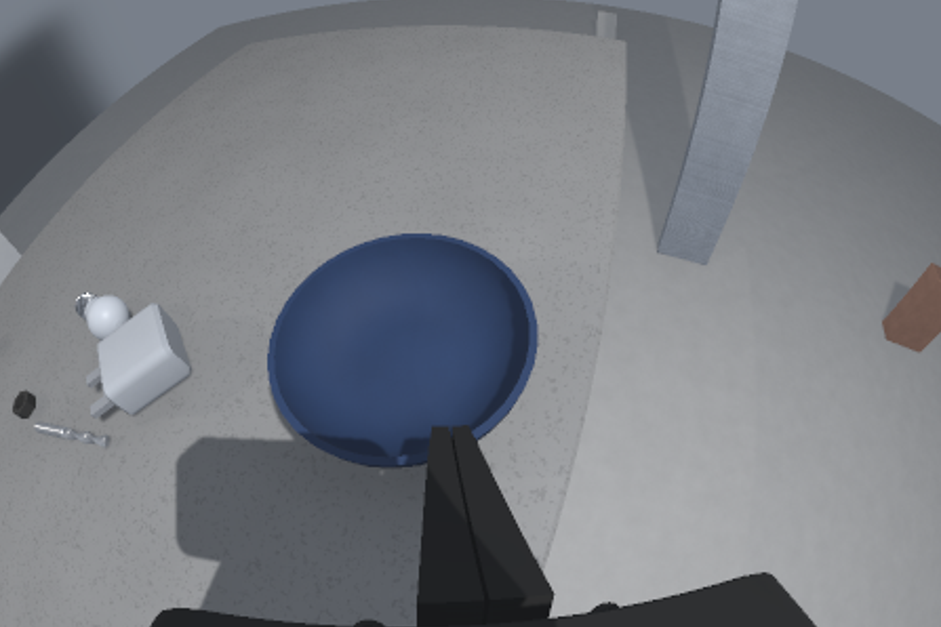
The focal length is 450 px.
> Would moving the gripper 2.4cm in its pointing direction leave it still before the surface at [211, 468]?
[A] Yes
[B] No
[A] Yes
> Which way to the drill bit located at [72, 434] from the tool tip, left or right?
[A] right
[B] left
[B] left
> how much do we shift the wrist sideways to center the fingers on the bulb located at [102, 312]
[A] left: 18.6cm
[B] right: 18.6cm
[A] left: 18.6cm
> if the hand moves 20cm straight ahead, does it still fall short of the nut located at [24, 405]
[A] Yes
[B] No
[B] No
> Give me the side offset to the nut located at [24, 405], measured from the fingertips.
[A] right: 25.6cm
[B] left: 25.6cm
[B] left: 25.6cm
